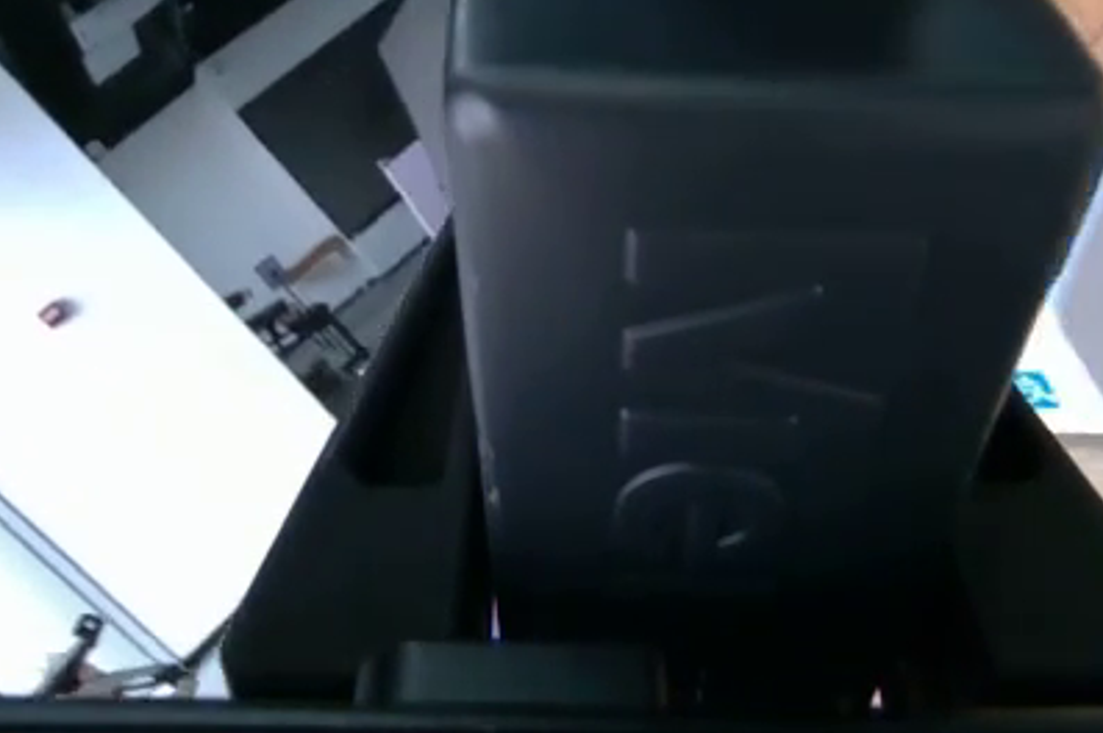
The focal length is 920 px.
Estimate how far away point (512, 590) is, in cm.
7.5
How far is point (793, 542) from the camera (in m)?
0.070
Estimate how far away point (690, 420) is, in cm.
6.3
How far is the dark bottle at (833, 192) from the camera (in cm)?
5.3
